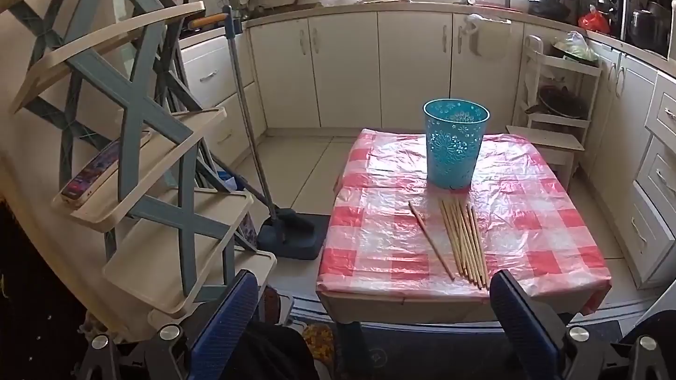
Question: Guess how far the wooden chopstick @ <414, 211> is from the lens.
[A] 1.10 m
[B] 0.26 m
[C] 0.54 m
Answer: C

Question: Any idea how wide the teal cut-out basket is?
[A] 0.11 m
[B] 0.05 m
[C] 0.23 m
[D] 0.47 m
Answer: A

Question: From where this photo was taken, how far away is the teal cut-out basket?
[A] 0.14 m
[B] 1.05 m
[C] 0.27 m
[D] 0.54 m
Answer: D

